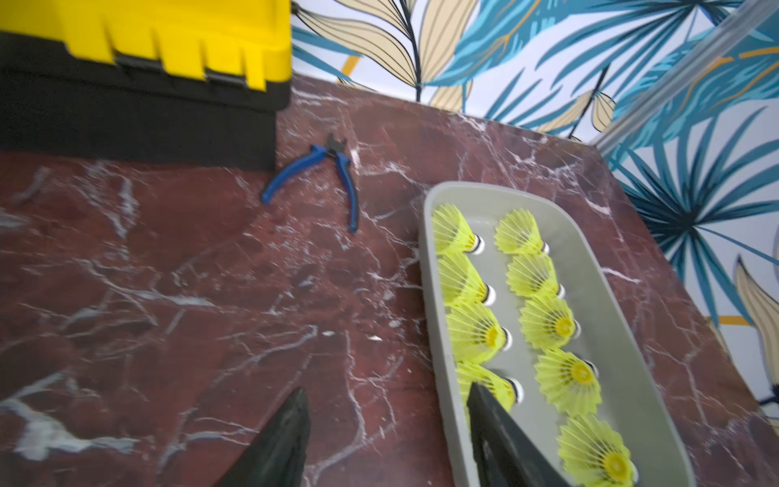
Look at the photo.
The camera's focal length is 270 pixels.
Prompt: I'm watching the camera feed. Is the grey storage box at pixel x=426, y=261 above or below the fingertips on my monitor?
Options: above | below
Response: above

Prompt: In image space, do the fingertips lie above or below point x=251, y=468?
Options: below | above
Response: above

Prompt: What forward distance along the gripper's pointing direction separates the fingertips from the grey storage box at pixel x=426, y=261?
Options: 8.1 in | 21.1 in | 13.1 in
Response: 8.1 in

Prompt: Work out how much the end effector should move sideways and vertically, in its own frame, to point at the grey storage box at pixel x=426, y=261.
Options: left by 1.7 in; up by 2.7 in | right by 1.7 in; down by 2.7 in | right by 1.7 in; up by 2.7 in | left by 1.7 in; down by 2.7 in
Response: right by 1.7 in; down by 2.7 in

